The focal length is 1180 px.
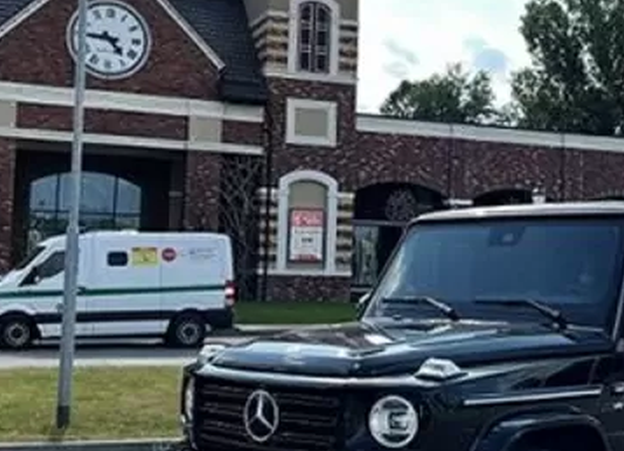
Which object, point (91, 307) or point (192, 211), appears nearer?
point (91, 307)

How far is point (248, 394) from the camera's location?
539 centimetres

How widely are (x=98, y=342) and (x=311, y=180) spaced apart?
14.9 meters

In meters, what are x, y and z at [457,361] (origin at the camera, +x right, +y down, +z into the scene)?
(0.63, 0.59, 5.07)

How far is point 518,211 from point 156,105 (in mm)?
29735

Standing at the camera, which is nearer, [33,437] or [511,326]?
[511,326]

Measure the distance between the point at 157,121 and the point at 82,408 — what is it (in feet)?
77.8

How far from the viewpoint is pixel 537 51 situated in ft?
222

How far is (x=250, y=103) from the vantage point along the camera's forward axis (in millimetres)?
36626

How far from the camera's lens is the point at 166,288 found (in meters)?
23.4

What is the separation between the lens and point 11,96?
111 feet

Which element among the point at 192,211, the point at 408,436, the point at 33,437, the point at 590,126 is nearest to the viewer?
the point at 408,436

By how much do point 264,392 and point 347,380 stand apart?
475mm

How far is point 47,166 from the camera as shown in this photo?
38.7 metres

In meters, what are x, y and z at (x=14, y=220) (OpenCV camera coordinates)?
(-9.01, -0.16, 37.32)

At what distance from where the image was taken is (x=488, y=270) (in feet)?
20.5

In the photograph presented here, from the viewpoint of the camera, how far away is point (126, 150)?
1429 inches

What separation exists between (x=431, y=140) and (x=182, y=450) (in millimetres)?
34103

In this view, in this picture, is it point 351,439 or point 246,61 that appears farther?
point 246,61

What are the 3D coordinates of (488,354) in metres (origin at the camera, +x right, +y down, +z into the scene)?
(0.78, 0.57, 5.17)

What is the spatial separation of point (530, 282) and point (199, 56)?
1213 inches

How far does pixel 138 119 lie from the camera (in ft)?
116

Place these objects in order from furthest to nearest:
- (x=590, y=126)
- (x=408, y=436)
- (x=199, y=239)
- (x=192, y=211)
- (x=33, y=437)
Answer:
1. (x=590, y=126)
2. (x=192, y=211)
3. (x=199, y=239)
4. (x=33, y=437)
5. (x=408, y=436)
